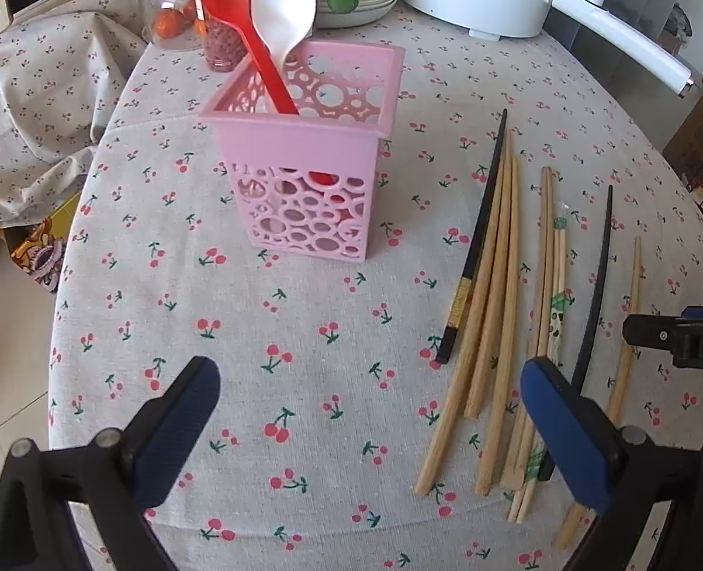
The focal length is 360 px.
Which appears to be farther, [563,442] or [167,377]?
[167,377]

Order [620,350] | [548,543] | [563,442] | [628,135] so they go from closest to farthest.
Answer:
[563,442] < [548,543] < [620,350] < [628,135]

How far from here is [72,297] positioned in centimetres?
18.6

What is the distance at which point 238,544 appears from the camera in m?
0.134

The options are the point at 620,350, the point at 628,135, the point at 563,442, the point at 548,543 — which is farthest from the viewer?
the point at 628,135

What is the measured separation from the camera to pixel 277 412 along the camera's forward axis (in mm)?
168

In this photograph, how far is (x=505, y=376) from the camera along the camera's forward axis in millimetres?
171

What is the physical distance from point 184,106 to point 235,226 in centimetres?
15.0

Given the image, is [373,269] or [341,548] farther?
[373,269]

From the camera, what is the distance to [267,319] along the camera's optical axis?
19.0 cm

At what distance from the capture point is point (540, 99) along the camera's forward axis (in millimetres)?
303

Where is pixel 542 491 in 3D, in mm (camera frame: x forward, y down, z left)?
(147, 111, -98)

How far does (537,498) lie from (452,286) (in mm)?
132

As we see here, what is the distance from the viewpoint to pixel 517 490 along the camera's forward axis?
145 mm

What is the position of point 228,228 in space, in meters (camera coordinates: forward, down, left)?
(0.216, -0.035, 0.078)

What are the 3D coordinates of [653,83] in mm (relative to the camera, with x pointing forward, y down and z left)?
(1070, -955, -1470)

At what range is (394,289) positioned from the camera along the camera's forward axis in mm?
201

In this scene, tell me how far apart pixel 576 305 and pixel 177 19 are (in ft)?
1.567

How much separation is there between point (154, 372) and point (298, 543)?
0.115m

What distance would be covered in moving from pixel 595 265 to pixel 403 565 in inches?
8.83

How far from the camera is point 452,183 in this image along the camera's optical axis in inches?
9.39

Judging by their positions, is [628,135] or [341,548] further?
[628,135]

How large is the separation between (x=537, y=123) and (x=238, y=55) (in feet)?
0.974
